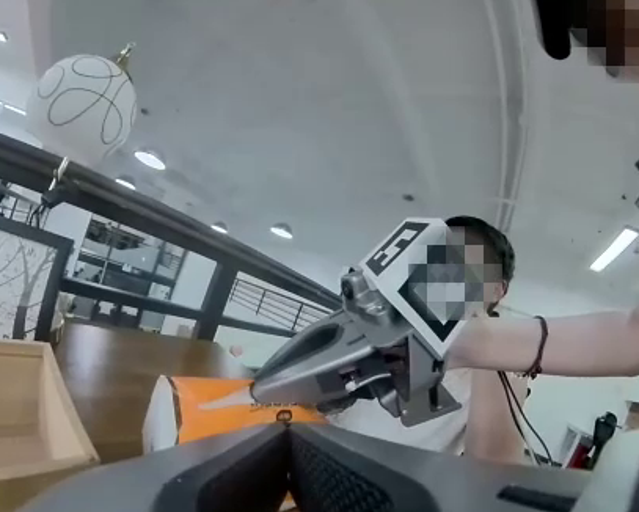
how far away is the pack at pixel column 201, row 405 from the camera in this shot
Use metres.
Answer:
0.130m
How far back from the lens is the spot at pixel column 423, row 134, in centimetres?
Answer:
292.9cm
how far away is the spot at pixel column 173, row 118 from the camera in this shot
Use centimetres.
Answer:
326.5cm
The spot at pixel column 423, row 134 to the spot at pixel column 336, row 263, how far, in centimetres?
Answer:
394.8cm
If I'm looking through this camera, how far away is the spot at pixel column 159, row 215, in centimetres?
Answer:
46.8cm
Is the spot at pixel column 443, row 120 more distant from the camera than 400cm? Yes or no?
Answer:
no
